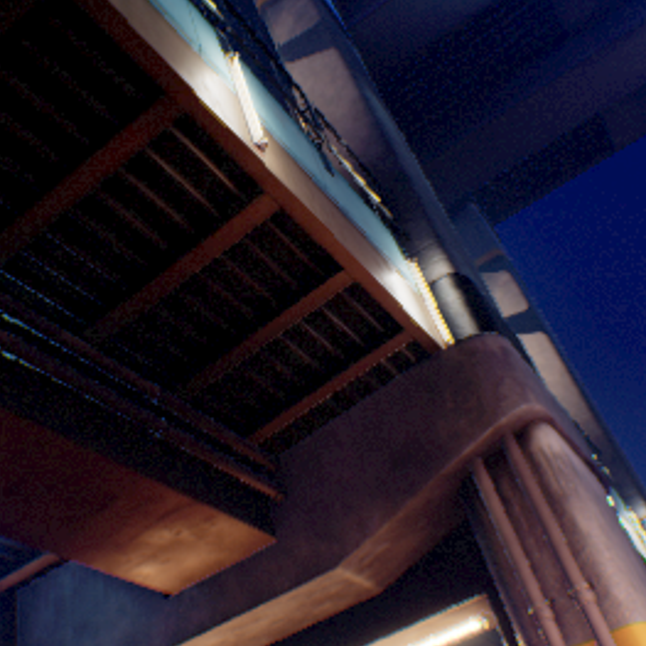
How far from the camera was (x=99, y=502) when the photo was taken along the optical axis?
32.8ft

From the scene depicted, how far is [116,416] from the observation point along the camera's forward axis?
9842 mm

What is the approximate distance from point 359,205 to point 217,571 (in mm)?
6042

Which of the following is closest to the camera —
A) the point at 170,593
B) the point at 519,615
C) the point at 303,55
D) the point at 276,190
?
the point at 276,190

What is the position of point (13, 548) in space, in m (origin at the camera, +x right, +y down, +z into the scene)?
(-5.42, 3.90, 13.50)

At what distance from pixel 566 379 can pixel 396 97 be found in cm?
1154

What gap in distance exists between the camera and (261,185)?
8.70 meters

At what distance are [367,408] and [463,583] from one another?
2791mm

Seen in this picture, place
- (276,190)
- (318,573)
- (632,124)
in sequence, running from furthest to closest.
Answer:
1. (632,124)
2. (318,573)
3. (276,190)

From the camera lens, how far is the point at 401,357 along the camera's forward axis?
1253cm

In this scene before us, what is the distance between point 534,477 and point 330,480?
2882 millimetres

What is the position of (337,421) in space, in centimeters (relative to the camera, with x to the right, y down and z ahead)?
(18, 148, 1224)

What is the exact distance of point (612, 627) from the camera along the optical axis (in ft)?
31.5

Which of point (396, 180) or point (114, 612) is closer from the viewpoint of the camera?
point (114, 612)

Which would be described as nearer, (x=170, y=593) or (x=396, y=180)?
(x=170, y=593)

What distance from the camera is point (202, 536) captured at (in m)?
11.4

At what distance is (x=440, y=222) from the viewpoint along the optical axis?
15022mm

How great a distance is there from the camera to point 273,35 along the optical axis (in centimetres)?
1925

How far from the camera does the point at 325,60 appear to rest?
17.6m

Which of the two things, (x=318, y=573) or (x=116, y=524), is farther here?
(x=318, y=573)

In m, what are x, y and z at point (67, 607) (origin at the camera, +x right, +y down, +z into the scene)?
(-4.40, 4.82, 13.37)

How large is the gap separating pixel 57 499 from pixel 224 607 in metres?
3.40

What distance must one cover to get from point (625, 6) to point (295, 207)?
77.5ft
